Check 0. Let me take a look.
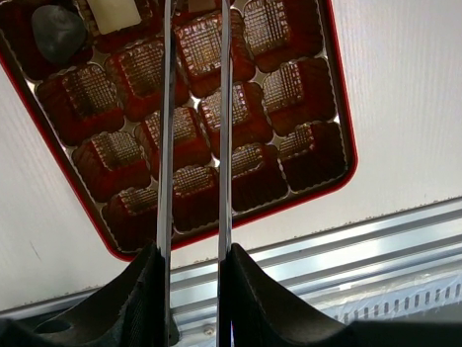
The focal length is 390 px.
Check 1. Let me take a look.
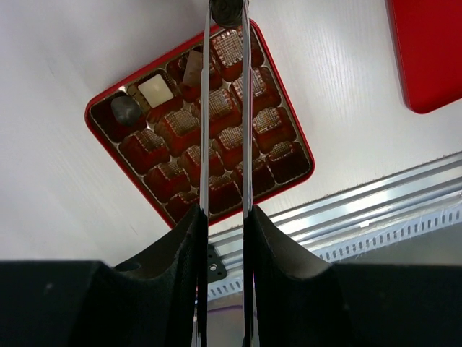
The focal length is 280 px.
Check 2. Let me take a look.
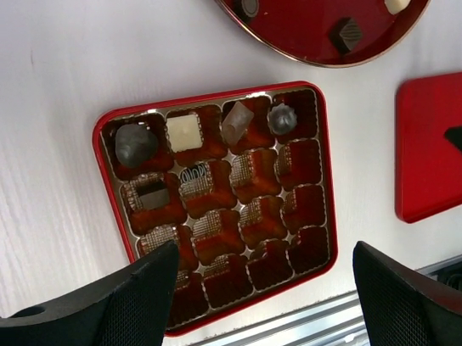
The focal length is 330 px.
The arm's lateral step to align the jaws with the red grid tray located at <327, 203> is 0.057 m right.
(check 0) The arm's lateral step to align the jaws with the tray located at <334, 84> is 0.087 m right.
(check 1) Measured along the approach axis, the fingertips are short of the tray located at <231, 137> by 0.152 m.
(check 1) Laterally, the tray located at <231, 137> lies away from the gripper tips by 0.004 m right.
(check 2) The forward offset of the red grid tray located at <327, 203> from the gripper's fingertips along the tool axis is 0.123 m.
